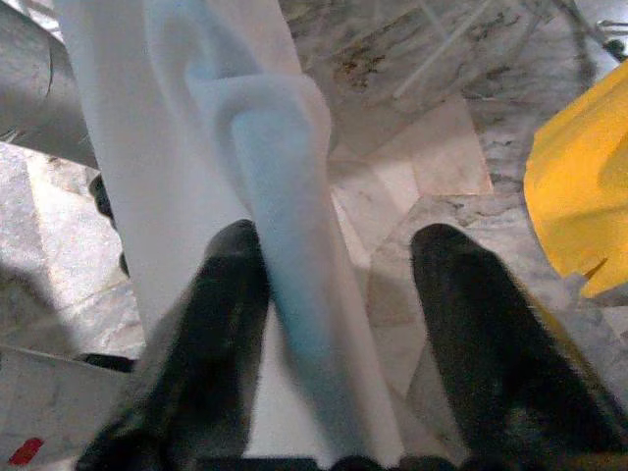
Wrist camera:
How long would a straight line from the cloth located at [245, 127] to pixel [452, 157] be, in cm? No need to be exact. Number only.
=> 100
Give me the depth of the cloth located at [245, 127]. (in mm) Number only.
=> 79
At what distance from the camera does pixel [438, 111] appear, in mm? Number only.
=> 1050
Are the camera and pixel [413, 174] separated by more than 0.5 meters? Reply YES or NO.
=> YES
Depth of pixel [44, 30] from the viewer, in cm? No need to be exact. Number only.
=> 31
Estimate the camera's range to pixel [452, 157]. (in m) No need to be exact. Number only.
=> 1.00
